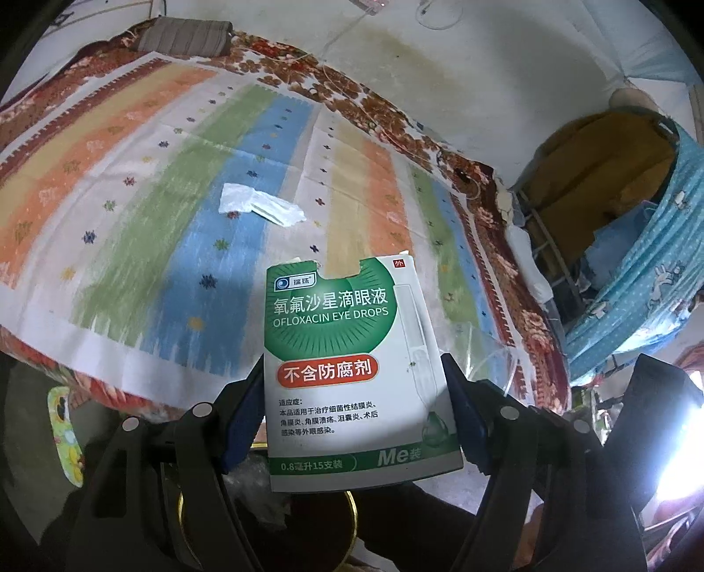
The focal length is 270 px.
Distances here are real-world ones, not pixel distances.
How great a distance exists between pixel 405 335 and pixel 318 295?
4.0 centimetres

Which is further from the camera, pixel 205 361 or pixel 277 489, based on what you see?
pixel 205 361

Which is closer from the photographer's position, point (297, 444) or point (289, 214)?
point (297, 444)

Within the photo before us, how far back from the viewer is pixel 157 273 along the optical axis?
0.262 metres

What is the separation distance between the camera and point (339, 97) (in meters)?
0.836

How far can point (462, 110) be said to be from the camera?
98.3 centimetres

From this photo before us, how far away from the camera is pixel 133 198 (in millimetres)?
274

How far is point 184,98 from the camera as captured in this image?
42.6 centimetres

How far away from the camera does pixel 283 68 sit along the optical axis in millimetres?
724

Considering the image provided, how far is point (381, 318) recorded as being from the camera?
4.31 inches

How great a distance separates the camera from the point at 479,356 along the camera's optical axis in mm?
545

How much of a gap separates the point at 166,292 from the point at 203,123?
407 mm

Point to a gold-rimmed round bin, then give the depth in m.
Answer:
(352, 501), 0.302 m

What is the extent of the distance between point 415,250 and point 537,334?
54.4 cm

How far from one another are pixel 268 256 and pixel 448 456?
1.144ft

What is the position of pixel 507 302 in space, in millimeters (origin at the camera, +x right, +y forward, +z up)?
(489, 781, -35)

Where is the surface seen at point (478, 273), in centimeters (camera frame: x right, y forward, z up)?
(37.3, 76.7, 5.6)
